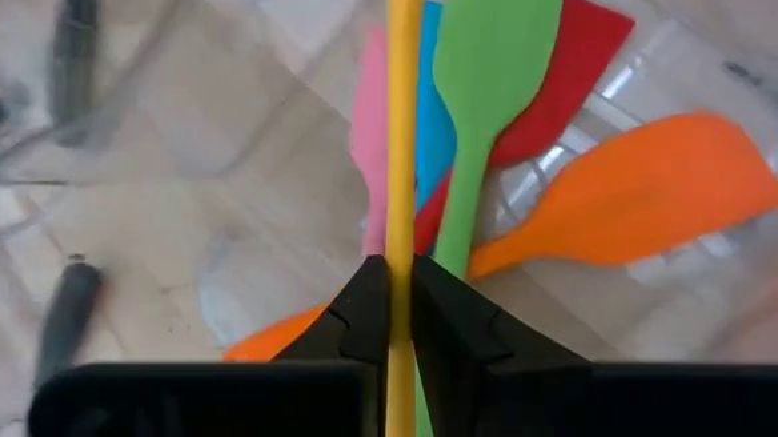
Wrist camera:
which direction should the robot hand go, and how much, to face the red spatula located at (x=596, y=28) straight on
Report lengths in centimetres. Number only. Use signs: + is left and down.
-7.0, -5.9
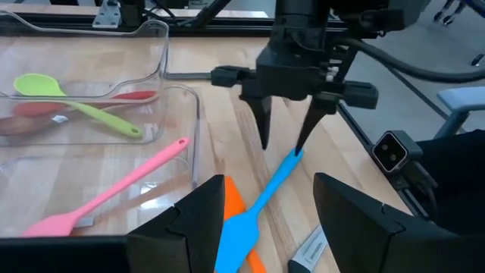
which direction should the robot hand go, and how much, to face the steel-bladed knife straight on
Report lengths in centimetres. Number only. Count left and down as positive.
-6.5, 15.1
